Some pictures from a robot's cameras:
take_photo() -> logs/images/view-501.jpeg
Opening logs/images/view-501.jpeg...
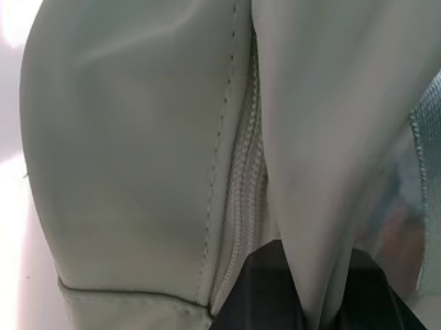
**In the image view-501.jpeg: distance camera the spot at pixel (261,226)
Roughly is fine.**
102 millimetres.

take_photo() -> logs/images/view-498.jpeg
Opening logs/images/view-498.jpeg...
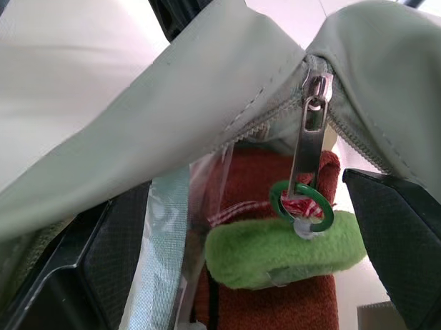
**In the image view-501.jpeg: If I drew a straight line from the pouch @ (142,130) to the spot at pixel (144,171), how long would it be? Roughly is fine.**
9 millimetres.

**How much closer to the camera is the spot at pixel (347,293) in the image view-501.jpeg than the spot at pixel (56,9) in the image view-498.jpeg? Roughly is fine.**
192 millimetres.

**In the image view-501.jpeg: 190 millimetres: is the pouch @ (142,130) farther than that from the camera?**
Nope.

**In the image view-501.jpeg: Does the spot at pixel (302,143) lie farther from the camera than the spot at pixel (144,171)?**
Nope.

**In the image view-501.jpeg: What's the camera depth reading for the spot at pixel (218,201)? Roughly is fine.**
105 millimetres.

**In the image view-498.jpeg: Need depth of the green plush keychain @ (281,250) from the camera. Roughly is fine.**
112 millimetres.

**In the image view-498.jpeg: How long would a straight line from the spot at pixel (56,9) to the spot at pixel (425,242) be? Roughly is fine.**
327 millimetres.

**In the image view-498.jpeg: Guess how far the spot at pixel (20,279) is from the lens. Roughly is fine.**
62 millimetres.

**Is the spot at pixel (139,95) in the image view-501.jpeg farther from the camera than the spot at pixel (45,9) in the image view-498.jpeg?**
Nope.

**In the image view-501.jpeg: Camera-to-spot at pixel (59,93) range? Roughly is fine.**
109 millimetres.

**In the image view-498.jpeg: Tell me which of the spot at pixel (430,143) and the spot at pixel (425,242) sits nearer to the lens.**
The spot at pixel (425,242).

